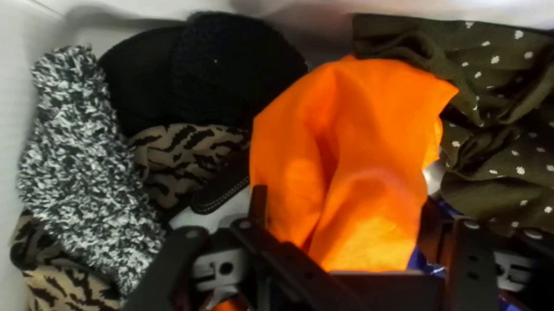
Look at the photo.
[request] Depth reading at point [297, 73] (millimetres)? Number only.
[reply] 176
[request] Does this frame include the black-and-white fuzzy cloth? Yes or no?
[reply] Yes
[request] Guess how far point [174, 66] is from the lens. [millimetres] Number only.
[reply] 167
